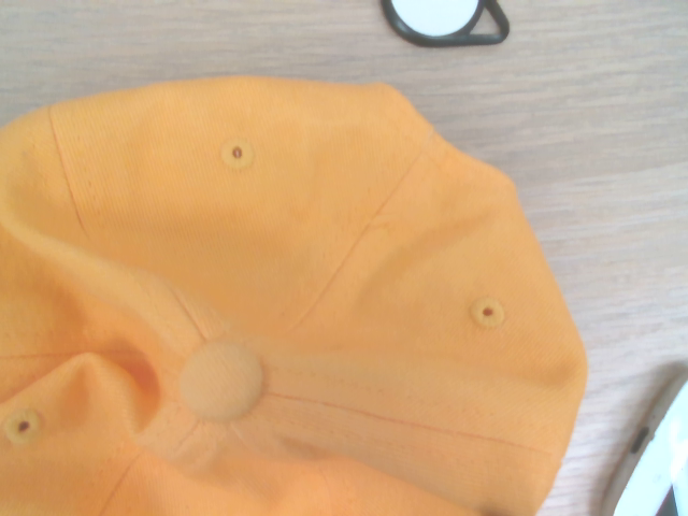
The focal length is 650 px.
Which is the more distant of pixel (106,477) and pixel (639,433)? pixel (639,433)
